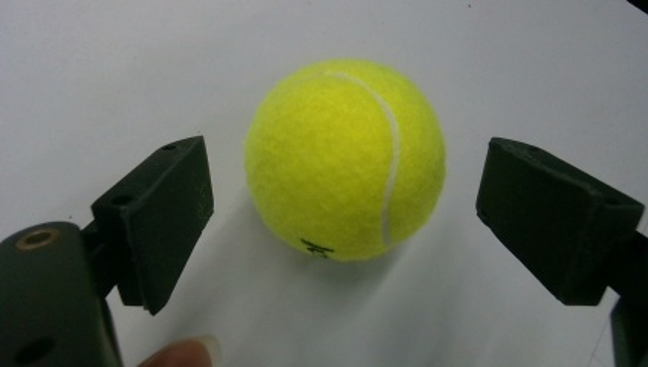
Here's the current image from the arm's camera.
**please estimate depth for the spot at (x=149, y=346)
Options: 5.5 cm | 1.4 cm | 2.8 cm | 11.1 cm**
11.1 cm

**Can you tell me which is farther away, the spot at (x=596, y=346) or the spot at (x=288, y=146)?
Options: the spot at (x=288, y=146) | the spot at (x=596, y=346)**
the spot at (x=596, y=346)

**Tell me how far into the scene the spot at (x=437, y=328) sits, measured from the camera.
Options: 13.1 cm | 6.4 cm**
13.1 cm

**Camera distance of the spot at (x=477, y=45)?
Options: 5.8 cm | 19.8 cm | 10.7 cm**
19.8 cm

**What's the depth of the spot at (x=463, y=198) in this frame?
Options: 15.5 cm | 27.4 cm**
15.5 cm

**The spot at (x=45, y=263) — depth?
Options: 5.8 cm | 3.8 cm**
5.8 cm

